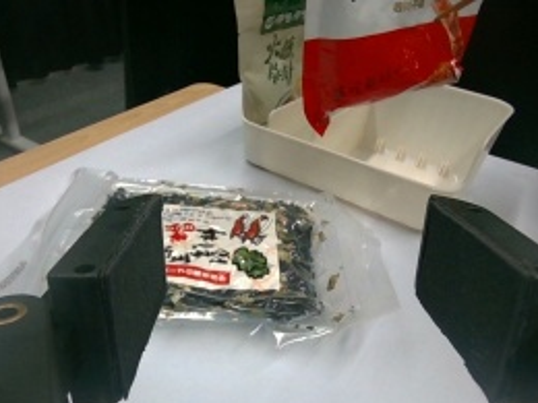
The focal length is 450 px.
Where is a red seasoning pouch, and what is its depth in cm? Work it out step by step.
Pixel: (385, 46)
Endpoints: (305, 67), (460, 67)
Span in pixels = 460 - 305 = 155 px
Actual span ≈ 11.7 cm
Depth = focal length × actual span / span in pixels = 450 × 11.7 / 155 = 34.0 cm
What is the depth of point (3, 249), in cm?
33.7
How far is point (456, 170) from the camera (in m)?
0.472
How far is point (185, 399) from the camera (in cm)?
25.4
